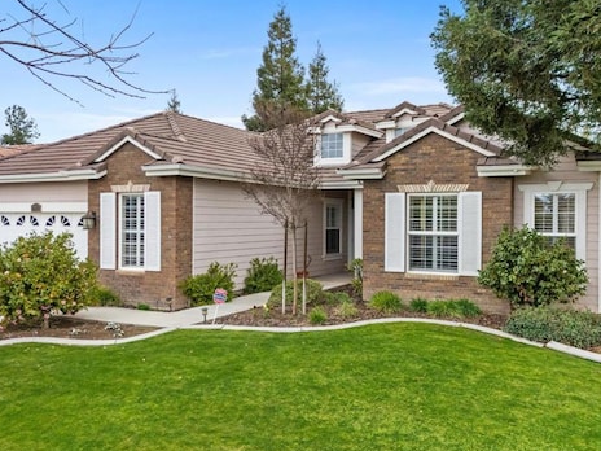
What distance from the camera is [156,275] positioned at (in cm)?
1187

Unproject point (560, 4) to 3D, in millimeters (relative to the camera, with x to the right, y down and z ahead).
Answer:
(3472, -2952, 6744)

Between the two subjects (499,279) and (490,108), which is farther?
(499,279)

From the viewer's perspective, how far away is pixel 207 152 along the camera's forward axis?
1358cm

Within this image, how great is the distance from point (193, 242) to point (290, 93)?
960 inches

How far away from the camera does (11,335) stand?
30.9 ft

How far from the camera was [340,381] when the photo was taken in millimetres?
6357

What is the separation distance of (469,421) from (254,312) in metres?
6.17

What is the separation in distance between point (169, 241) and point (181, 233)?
0.34m

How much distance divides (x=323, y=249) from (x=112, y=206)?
290 inches

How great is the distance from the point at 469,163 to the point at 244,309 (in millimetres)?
5838

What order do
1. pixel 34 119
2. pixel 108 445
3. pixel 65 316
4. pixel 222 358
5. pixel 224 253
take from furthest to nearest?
pixel 34 119, pixel 224 253, pixel 65 316, pixel 222 358, pixel 108 445

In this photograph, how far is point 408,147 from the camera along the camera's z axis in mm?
11265

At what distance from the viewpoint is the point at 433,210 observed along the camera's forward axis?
11136 mm

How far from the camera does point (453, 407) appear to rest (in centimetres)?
554

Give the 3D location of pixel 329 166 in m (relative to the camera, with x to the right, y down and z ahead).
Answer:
(0.95, -1.91, 16.57)

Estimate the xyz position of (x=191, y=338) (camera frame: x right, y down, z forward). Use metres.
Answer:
(-1.84, 1.90, 8.63)

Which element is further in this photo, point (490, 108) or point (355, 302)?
point (355, 302)

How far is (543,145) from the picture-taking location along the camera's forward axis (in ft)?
27.5

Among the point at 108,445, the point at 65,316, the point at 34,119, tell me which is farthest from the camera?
the point at 34,119

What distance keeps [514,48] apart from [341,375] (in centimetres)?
506

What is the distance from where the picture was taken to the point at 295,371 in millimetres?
6755
